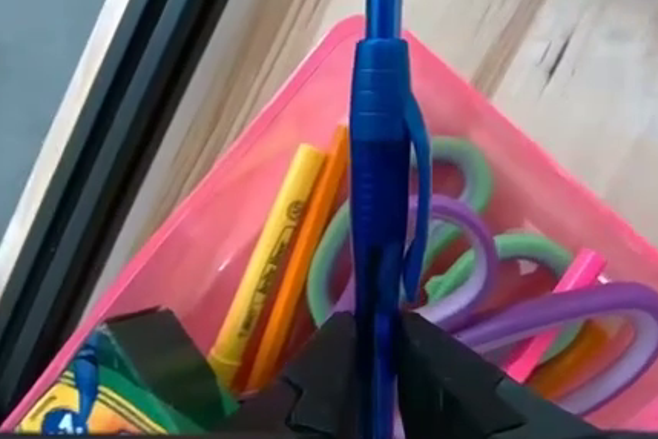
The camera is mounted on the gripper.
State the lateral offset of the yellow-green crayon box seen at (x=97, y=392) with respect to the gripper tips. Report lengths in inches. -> Left: 3 in
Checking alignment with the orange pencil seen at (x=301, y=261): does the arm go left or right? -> Left
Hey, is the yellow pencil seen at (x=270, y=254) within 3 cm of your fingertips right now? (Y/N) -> N
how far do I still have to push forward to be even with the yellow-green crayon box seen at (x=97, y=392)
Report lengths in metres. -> 0.01 m
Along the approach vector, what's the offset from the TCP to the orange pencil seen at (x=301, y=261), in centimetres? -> 4 cm
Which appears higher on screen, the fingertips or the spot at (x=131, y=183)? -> The spot at (x=131, y=183)
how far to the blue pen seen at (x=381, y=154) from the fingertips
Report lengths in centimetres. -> 4 cm
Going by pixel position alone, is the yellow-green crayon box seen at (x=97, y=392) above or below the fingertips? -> Below
